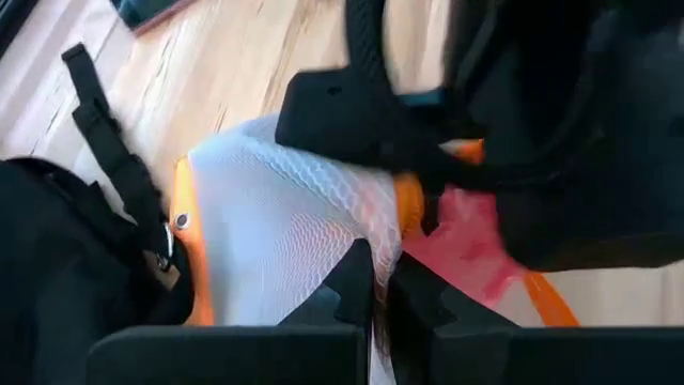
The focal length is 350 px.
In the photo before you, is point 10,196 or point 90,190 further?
point 90,190

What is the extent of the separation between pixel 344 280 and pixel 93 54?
450mm

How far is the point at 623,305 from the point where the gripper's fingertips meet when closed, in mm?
192

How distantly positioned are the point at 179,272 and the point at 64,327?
0.072 m

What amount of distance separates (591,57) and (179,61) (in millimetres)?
369

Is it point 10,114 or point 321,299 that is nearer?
point 321,299

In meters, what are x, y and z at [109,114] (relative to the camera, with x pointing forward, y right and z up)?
(0.335, -0.230, 0.079)

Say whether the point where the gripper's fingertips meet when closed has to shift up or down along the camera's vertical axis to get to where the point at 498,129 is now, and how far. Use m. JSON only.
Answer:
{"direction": "up", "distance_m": 0.040}

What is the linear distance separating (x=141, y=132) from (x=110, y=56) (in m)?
0.120

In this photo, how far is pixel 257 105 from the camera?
1.024 feet

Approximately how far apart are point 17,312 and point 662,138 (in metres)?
0.320

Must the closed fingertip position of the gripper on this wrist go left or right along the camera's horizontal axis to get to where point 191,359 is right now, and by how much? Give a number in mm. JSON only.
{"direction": "left", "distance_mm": 26}

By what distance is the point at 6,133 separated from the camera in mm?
364

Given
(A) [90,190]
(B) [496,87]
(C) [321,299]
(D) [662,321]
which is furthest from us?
(A) [90,190]

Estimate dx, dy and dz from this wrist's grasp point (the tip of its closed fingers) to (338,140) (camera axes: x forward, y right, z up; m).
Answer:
(0.013, -0.012, 0.039)

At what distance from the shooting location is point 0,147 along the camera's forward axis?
1.176 ft

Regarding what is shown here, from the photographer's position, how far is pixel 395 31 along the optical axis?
312mm

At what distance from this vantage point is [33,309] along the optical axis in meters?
0.214

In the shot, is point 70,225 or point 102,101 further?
point 102,101

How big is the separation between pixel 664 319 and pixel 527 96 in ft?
0.644

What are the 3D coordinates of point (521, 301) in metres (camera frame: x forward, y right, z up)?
(0.218, 0.112, -0.067)

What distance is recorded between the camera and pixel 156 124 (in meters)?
0.327

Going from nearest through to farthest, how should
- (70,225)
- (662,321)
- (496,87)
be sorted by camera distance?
(496,87)
(662,321)
(70,225)

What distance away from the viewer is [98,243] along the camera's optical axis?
0.236 m

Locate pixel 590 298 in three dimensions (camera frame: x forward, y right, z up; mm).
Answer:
(211, 151, -64)

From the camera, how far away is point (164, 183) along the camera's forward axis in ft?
0.990

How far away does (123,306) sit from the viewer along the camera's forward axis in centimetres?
20.8
